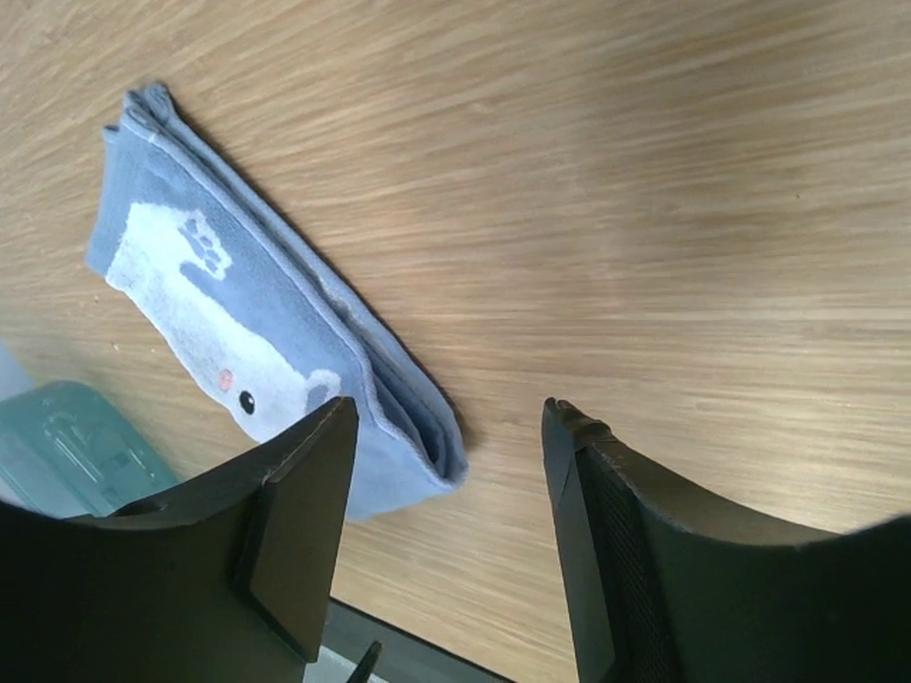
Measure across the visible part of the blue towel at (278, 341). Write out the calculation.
Actual size ≈ 22.8 cm
Opposite edges: (105, 155), (424, 498)
Apparent size = sqrt((424 - 105)^2 + (498 - 155)^2) = 468 px
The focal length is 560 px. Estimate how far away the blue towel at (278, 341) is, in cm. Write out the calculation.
Depth = focal length * actual size / apparent size = 560 * 22.8 / 468 = 27.3 cm
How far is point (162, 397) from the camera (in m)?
0.457
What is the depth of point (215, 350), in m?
0.312
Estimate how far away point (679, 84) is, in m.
0.137
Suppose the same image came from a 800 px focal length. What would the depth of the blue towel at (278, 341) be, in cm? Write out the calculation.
Depth = focal length * actual size / apparent size = 800 * 22.8 / 468 = 39.0 cm
